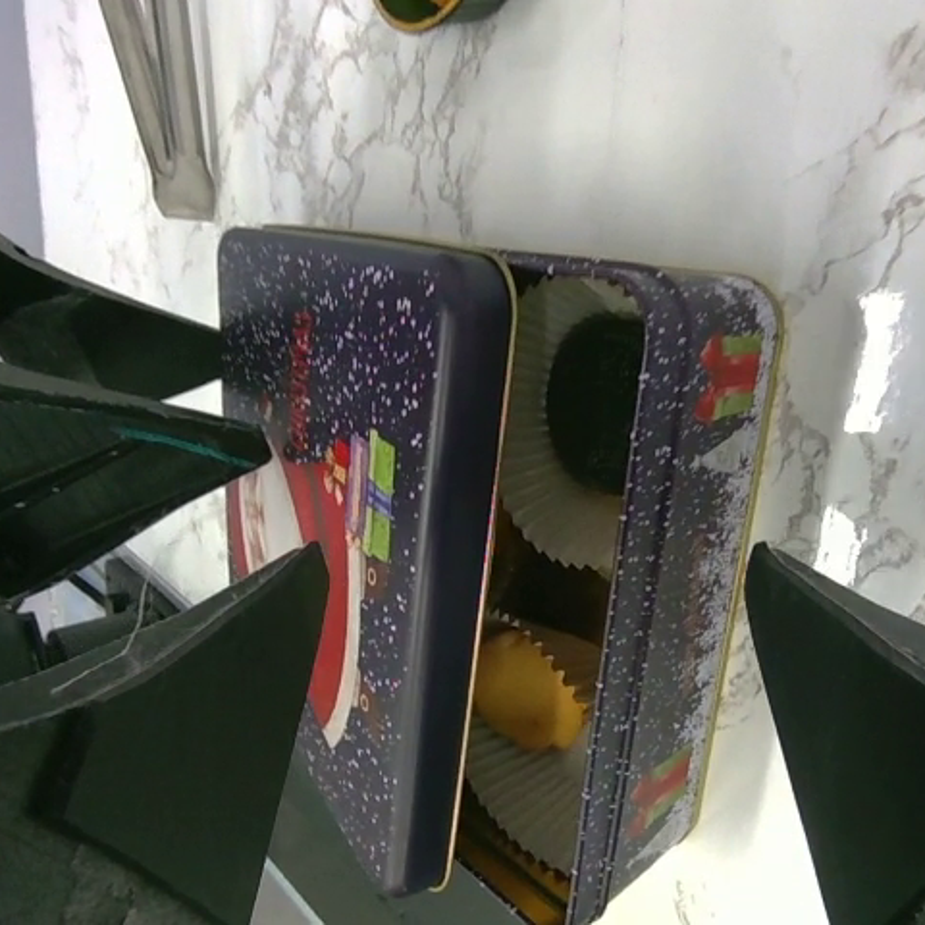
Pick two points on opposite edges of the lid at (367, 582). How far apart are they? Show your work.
Physical size ≈ 16.9 cm
Endpoints: (367, 237), (367, 870)
Size in pixels = 870 − 237 = 633 px
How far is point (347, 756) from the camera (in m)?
0.21
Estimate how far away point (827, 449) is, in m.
0.18
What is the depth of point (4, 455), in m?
0.20
